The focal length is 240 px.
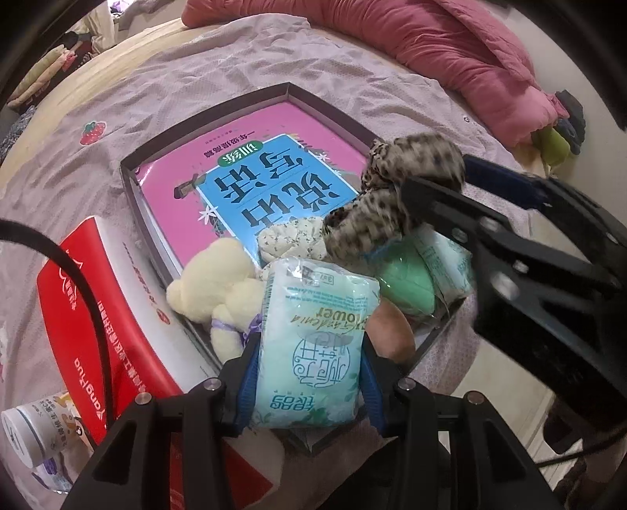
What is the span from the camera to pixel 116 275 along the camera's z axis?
0.092 meters

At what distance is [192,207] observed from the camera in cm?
19.1

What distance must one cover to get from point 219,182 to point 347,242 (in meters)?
0.143

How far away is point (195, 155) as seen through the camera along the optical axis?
0.209 metres

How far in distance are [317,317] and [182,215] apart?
163 mm

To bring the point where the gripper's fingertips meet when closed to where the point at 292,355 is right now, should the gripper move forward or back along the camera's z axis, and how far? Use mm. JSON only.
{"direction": "back", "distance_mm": 37}

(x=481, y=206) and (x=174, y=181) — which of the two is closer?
(x=481, y=206)

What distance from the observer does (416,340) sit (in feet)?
0.516

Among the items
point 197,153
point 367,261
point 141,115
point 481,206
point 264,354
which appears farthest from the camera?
point 141,115

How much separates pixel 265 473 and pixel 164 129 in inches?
13.82

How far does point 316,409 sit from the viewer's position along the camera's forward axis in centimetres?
9.2

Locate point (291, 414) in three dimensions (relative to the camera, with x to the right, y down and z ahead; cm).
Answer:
(-0.8, 5.9, 9.0)

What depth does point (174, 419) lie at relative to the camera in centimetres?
6.2

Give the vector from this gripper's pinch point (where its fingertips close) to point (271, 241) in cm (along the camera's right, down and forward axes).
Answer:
(-2.6, -5.7, 2.9)

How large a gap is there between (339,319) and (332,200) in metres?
0.137

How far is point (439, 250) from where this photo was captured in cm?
13.8

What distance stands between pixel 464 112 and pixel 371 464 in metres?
0.565

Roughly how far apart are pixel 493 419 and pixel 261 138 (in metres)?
0.286

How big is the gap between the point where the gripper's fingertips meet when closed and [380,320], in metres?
0.041

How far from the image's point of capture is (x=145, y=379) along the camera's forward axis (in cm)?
7.6

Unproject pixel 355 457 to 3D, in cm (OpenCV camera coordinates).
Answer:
(3.4, 14.1, 14.3)

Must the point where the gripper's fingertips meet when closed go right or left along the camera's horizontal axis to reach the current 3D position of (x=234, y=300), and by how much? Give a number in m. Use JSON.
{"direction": "left", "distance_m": 0.042}

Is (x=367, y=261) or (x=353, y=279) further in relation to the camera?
(x=367, y=261)

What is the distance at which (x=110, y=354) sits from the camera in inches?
2.98

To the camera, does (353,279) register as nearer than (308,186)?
Yes

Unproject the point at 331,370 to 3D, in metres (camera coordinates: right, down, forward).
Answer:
(0.009, 0.041, 0.096)

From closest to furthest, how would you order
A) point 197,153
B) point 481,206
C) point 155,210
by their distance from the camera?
point 481,206 → point 155,210 → point 197,153
